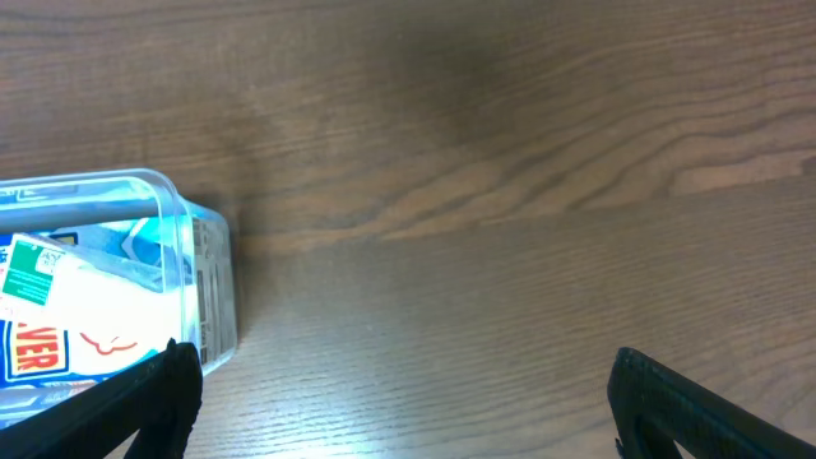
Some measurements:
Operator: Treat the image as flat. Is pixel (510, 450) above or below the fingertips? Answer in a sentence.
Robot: Pixel (510, 450) appears below the fingertips in the image.
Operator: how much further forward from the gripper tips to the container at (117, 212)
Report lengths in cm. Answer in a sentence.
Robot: Moving straight along its axis, the tool tip reaches the level of the container after 17.7 centimeters.
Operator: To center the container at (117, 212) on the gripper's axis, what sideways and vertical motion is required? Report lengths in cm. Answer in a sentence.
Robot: In the gripper's frame, pointing the fingers straight at the container at (117, 212) calls for a shift of 19.0 centimeters left and 3.2 centimeters down.
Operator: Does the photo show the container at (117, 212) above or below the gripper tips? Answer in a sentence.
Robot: In the photo, the container at (117, 212) is above the gripper tips.
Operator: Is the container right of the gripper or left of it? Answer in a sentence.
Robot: Relative to the end effector, the container falls on the left.
